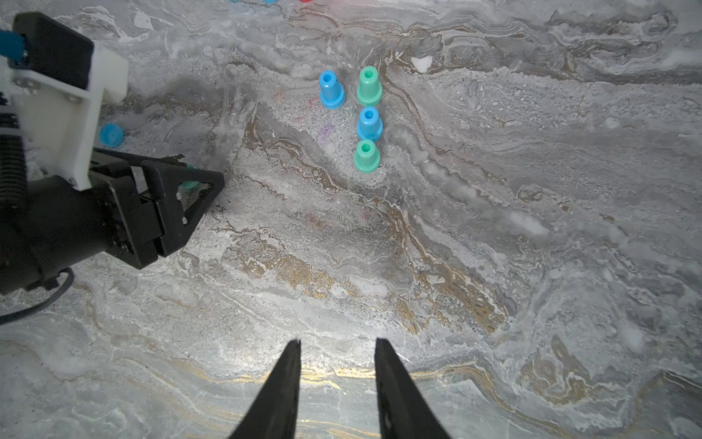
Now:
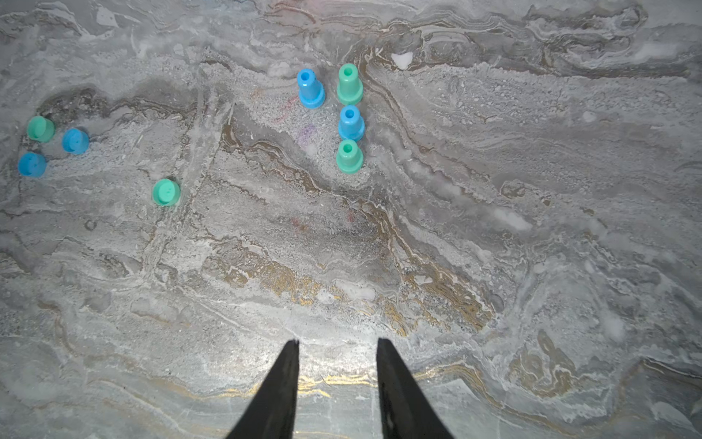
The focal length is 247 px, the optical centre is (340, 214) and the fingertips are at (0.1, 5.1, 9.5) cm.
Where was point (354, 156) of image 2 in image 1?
[371, 156]
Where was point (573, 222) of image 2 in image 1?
[592, 228]
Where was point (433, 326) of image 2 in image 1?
[444, 326]
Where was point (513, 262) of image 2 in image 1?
[528, 266]
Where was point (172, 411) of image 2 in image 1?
[189, 392]
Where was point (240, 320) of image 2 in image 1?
[256, 309]
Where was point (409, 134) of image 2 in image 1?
[426, 135]
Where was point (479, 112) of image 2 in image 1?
[498, 116]
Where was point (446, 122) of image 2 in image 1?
[464, 125]
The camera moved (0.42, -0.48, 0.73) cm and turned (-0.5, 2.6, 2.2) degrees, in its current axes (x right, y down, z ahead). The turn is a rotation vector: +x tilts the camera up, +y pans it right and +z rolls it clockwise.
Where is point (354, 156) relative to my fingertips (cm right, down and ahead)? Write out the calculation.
Match in image 1: (371, 156)
Lens distortion: small
With the camera's turn undone = (371, 156) rotated by (0.5, -2.6, -2.2) degrees = (357, 153)
Shift in x = 357 - 354 = 3 px, too small to triangulate
Estimated depth ~ 21.4 cm
Right of the camera ~ 1.2 cm
Down from the camera ~ -4.7 cm
Offset = (right, down, depth) - fingertips = (1.2, -4.7, 21.4) - (0.1, 5.1, 9.5) = (1.1, -9.8, 11.9) cm
Would closing now pinch that exact spot? no
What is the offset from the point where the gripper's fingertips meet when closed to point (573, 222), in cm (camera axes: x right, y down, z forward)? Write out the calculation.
Match in image 1: (592, 228)
Lens distortion: small
With the camera's turn undone = (592, 228) rotated by (0.5, -2.6, -2.2) degrees = (570, 216)
Shift in y = 216 - 222 = -6 px, too small to triangulate
Estimated depth ~ 21.8 cm
Right of the camera = (x - centre x) * depth / focal length = (573 - 340) * 21.8 / 247 = 20.6 cm
Down from the camera = (y - centre y) * depth / focal length = (222 - 214) * 21.8 / 247 = 0.7 cm
Offset = (right, down, depth) - fingertips = (20.6, 0.7, 21.8) - (0.1, 5.1, 9.5) = (20.5, -4.4, 12.3) cm
Would closing now pinch that exact spot? no
